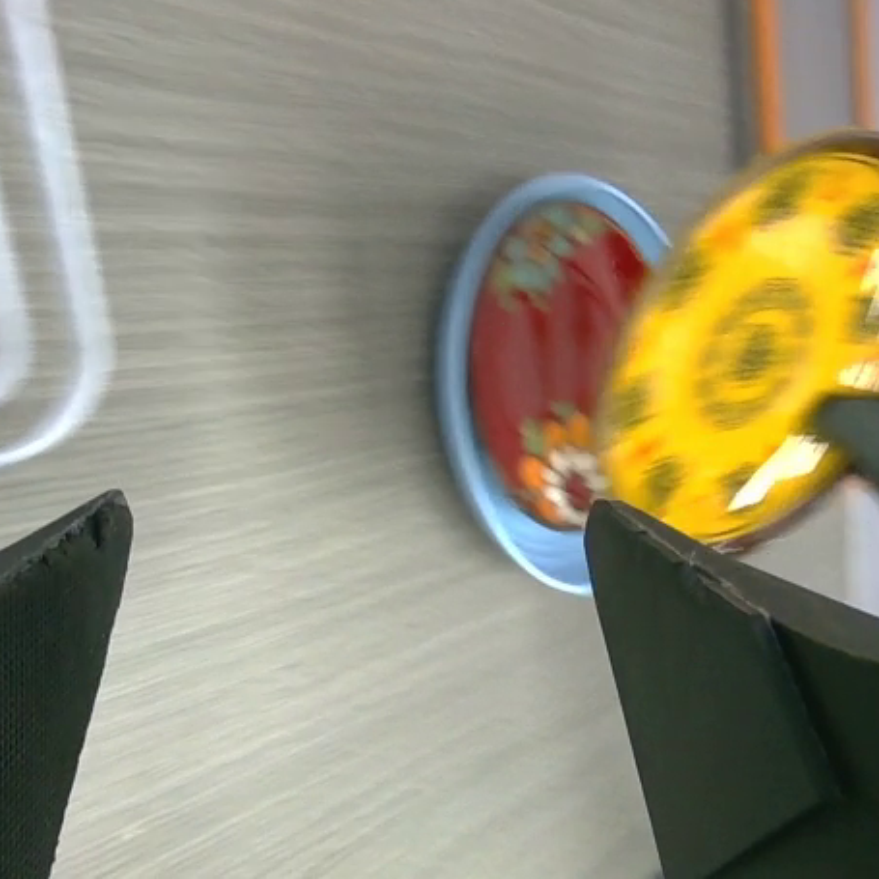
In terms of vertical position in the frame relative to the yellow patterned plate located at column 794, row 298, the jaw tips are further down.
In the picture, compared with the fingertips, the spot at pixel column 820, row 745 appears lower.
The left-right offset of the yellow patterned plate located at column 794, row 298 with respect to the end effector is 5.7 inches right.
